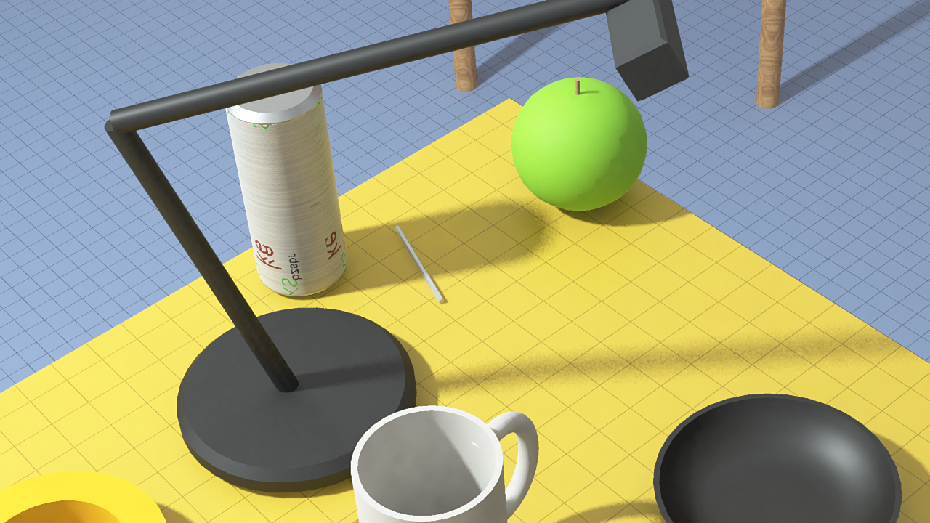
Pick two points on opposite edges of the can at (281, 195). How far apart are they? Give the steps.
Physical size ≈ 5.2 cm
Endpoints: (244, 203), (336, 185)
Apparent size = √((336 − 244)² + (203 − 185)²) = 94 px
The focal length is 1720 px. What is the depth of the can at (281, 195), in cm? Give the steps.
Distance = focal length × physical size ÷ apparent size = 1720 × 5.2 ÷ 94 = 95.1 cm
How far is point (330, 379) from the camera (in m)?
0.922
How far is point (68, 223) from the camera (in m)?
2.041
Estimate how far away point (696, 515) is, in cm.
85.2
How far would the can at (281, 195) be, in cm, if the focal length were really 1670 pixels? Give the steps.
Distance = focal length × physical size ÷ apparent size = 1670 × 5.2 ÷ 94 = 92.4 cm
